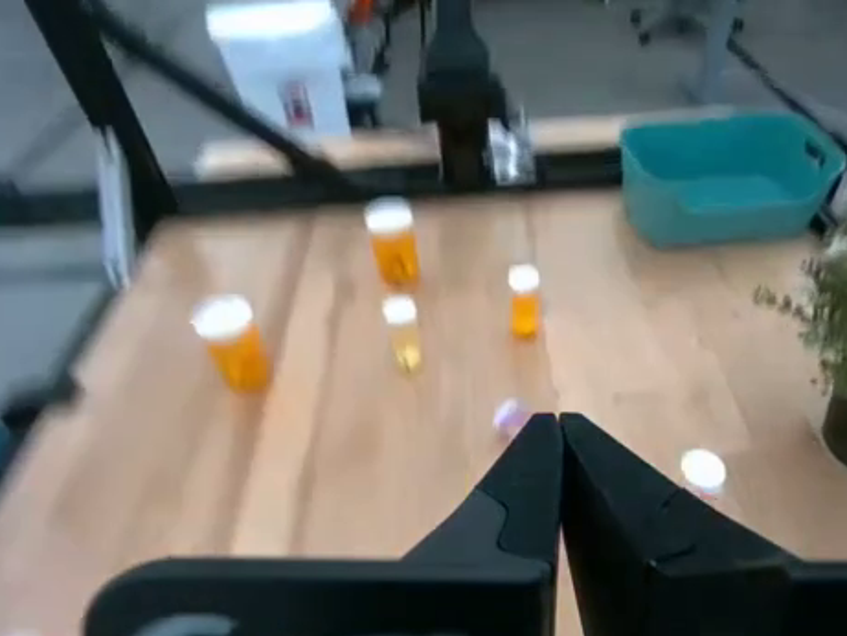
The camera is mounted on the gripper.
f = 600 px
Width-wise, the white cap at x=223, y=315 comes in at 1.9 inches.
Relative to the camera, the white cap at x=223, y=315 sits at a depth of 18.4 inches.
